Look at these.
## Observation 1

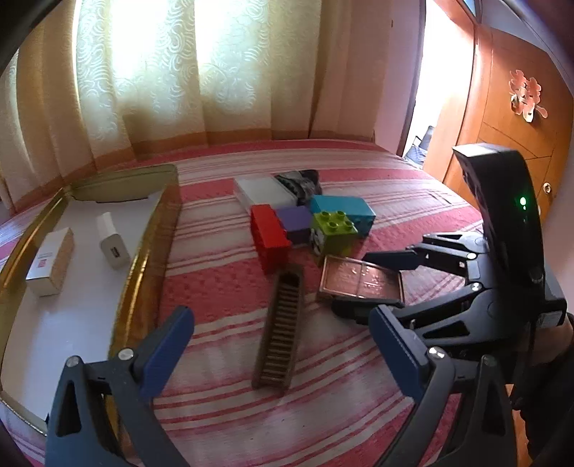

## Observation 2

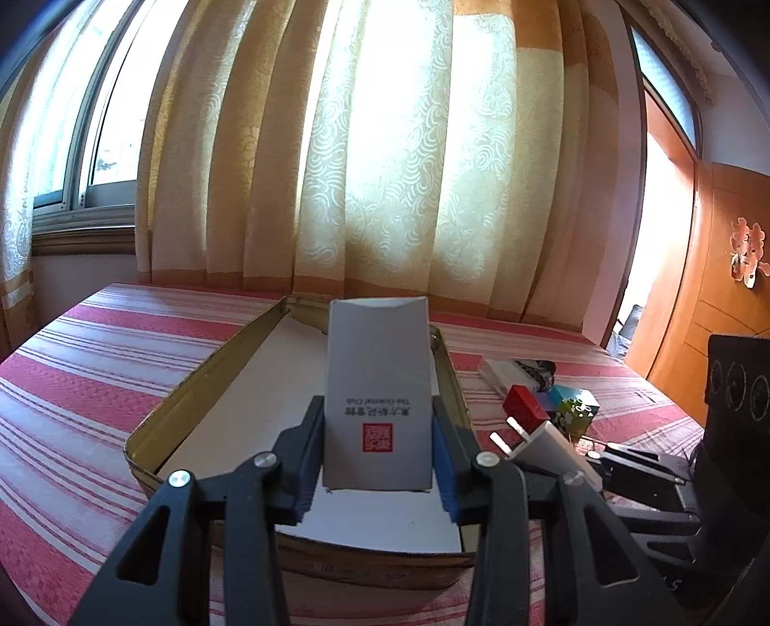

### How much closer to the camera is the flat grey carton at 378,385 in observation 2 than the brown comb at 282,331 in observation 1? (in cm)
3.2

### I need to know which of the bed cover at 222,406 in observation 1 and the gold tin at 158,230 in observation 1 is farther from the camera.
gold tin

